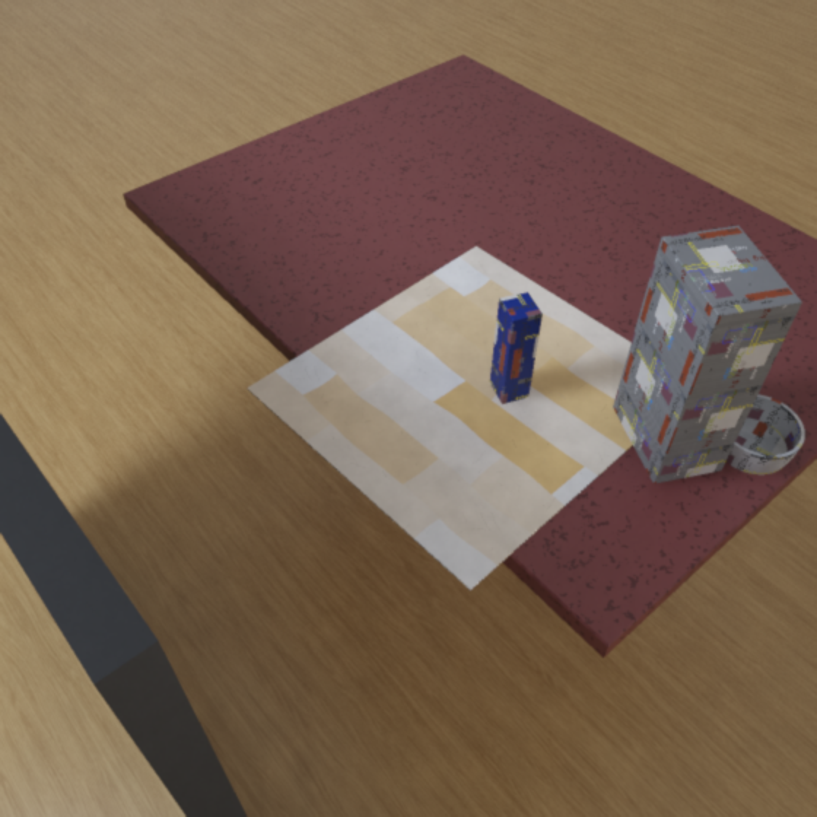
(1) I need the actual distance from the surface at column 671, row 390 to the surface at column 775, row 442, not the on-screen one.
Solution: roughly 0.20 m
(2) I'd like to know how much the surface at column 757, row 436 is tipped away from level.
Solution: roughly 0°
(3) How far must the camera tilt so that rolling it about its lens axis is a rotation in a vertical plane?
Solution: roughly 49°
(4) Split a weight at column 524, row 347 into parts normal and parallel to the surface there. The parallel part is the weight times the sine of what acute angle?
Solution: roughly 90°
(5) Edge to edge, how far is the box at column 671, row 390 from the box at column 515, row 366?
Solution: roughly 0.10 m
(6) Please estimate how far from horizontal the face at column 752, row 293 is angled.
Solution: roughly 0°
